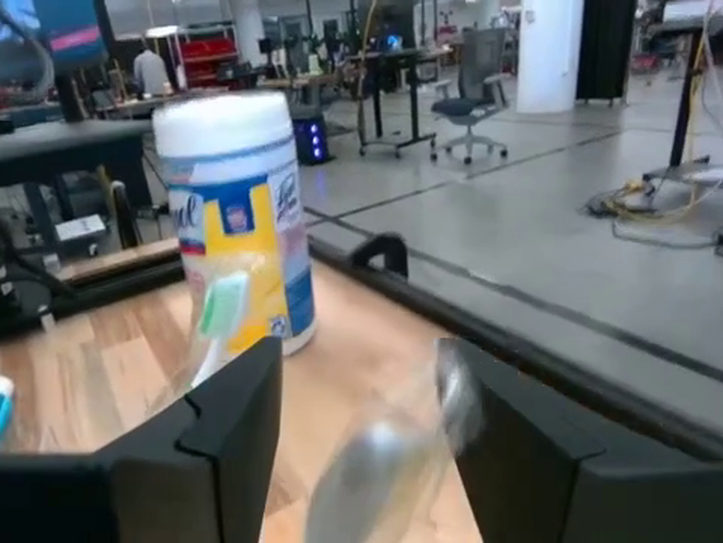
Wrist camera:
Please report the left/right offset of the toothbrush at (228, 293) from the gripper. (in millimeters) 42 millimeters to the left, roughly.
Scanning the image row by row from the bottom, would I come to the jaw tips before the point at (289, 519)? No.
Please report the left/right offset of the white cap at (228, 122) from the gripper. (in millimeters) 71 millimeters to the left, roughly.
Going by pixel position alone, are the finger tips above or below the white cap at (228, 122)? The finger tips appear below the white cap at (228, 122) in the shot.
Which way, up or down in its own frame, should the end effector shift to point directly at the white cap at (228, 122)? It's up.
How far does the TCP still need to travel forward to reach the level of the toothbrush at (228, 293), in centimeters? Estimated 7.2 centimeters.
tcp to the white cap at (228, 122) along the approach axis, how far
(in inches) 10.4 inches along the approach axis.
